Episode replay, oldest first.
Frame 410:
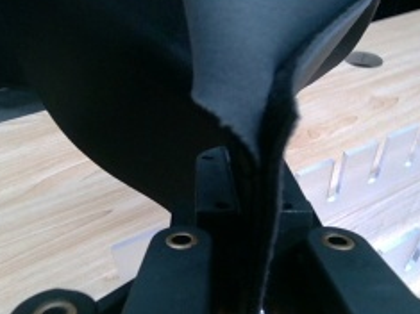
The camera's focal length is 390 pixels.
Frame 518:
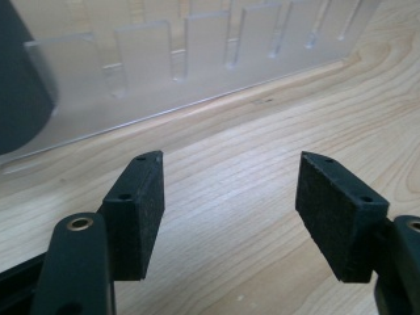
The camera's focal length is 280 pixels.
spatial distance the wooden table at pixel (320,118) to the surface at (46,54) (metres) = 0.18
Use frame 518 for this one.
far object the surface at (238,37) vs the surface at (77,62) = surface at (238,37)
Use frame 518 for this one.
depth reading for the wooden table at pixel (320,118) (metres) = 0.22
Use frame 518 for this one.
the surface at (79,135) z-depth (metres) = 0.17
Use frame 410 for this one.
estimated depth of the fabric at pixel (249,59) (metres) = 0.07
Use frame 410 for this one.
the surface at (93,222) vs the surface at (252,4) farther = surface at (93,222)
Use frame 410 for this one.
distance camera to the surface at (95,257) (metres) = 0.26
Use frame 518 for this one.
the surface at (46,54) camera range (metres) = 0.12
